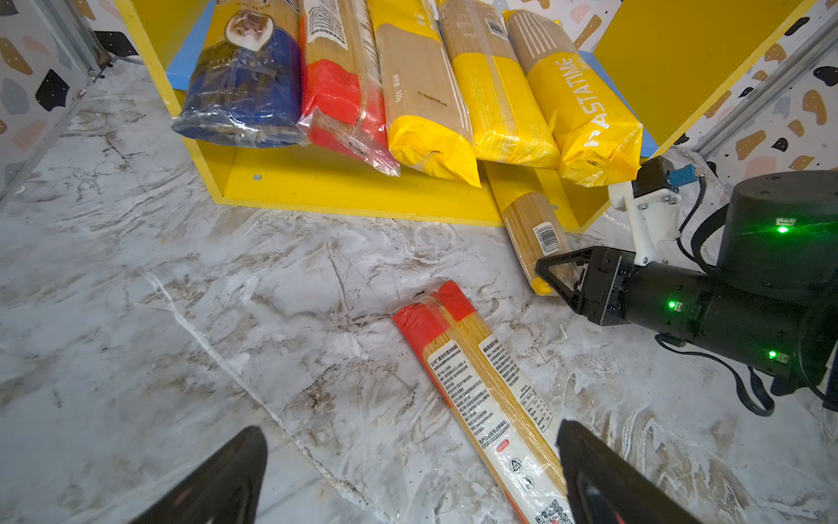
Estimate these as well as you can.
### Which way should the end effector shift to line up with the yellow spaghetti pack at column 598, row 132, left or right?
The answer is right.

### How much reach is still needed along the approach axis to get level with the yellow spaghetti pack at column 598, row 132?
Approx. 20 centimetres.

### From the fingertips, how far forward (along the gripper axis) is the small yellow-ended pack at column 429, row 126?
Around 17 centimetres to go.

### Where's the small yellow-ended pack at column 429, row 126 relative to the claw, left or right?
Looks like right.

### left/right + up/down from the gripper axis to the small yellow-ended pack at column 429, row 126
It's 1 centimetre to the right and 8 centimetres up.

